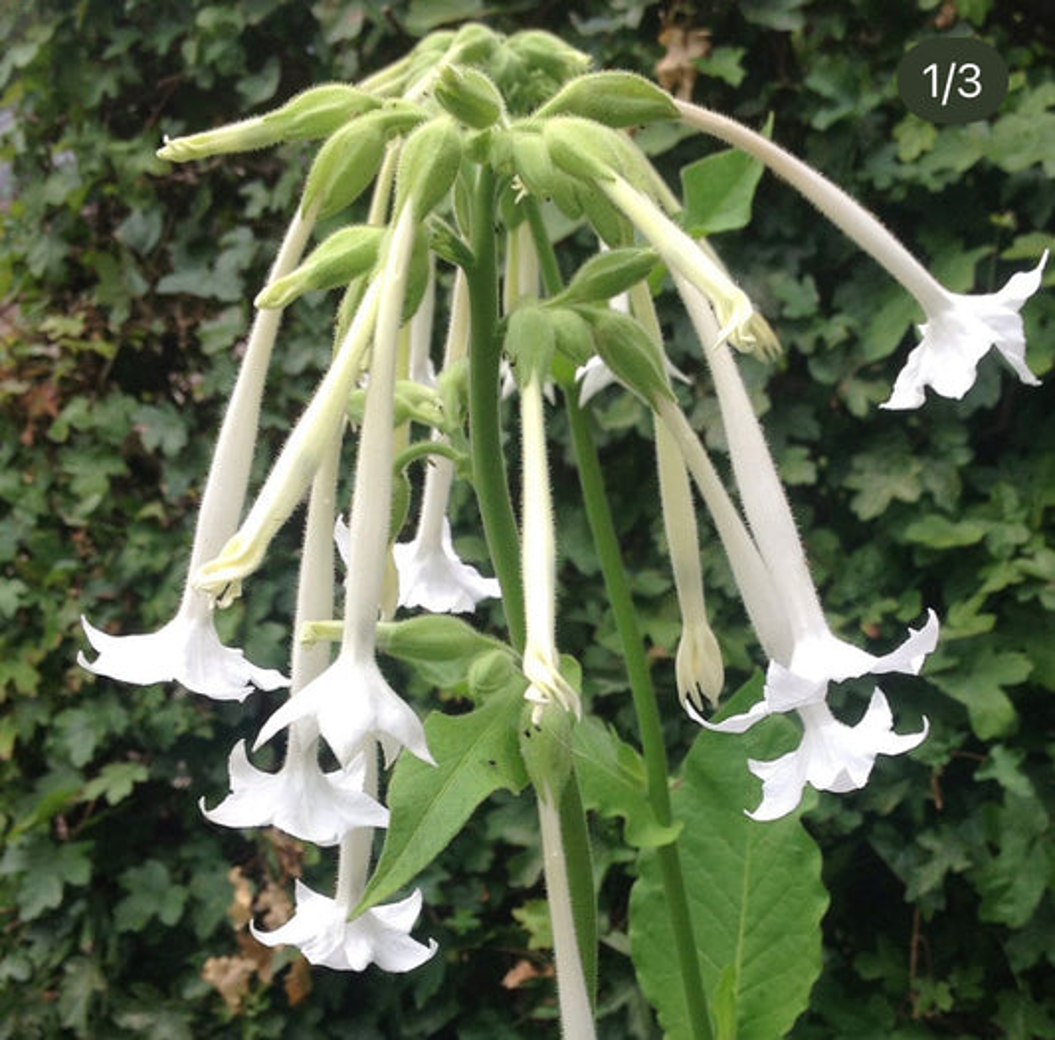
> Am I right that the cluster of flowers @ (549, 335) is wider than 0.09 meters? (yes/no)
yes
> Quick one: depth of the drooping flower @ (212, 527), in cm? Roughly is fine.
It's about 33 centimeters away.
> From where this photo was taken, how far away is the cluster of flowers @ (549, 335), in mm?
Approximately 339 millimeters.
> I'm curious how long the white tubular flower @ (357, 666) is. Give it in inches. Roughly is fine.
I'd say 3 inches.
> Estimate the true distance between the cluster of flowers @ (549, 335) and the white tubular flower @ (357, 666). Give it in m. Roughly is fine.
I get 0.07 meters.
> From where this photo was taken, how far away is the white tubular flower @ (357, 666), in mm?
It's 302 millimeters away.
